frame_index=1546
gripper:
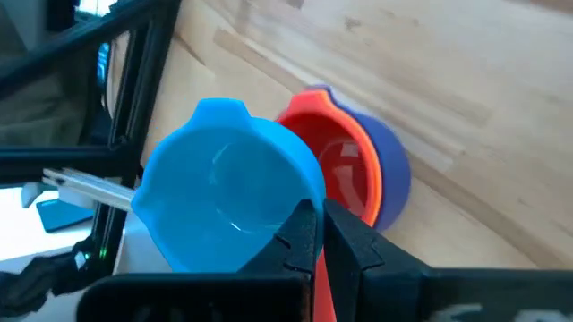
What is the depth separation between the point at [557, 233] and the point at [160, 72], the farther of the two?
Estimated 23.5 cm.
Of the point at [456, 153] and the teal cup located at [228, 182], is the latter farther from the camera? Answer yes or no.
No
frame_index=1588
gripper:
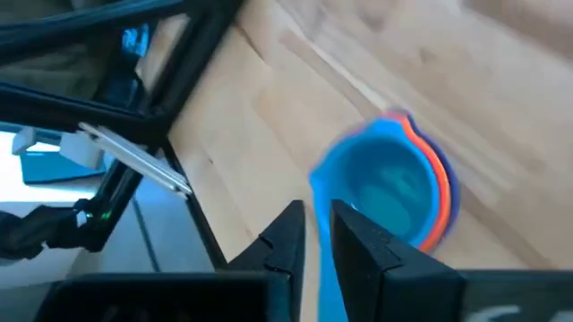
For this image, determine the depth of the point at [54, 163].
I'd say 250.9 cm.
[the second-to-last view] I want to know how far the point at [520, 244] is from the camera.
Maybe 14.2 cm.
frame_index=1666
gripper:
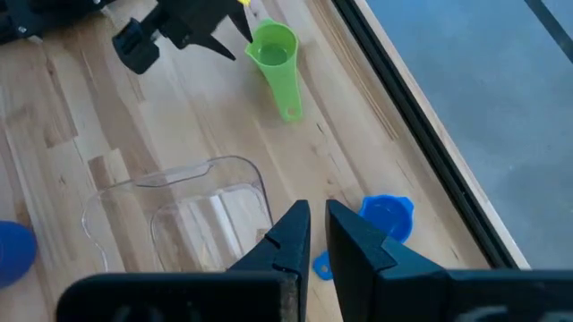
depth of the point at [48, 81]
40.7 cm, roughly.
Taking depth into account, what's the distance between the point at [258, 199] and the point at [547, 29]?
The distance is about 176.6 cm.
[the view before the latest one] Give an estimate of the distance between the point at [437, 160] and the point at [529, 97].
They're about 8.4 cm apart.
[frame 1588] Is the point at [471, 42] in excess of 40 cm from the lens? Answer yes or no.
No
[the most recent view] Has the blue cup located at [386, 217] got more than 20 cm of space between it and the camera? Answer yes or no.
Yes
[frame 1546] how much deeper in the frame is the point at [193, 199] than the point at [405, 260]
Approximately 6.8 cm.
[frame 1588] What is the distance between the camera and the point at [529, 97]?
I'd say 17.5 cm.
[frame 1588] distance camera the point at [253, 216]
Looks like 30.6 cm.
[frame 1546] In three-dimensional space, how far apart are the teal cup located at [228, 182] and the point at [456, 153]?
Just about 12.3 cm.
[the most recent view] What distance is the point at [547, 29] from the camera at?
Close to 138.5 cm.
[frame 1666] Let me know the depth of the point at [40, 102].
Its depth is about 40.1 cm.
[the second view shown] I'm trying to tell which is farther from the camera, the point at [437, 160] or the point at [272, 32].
The point at [272, 32] lies farther out.
